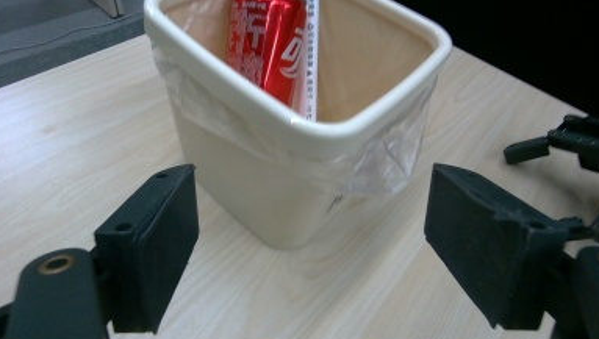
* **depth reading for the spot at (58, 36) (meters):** 1.379
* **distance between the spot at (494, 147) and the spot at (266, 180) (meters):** 0.309
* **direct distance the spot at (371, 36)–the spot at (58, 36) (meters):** 1.610
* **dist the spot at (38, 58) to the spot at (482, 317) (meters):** 1.639
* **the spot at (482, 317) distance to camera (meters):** 0.273
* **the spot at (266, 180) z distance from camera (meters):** 0.214
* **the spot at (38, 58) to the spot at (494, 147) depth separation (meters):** 0.881
